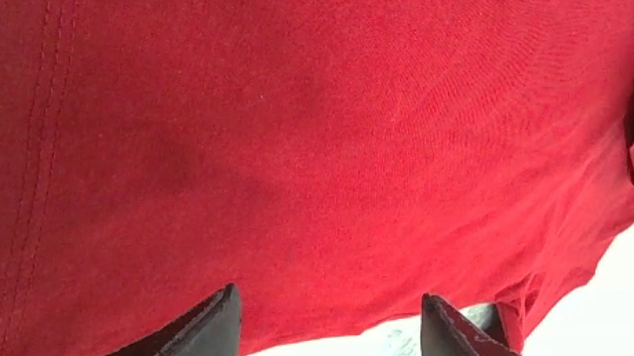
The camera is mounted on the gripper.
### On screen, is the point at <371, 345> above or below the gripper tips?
below

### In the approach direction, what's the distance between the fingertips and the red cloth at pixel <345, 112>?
0.094 meters

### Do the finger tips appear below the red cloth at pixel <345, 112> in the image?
yes

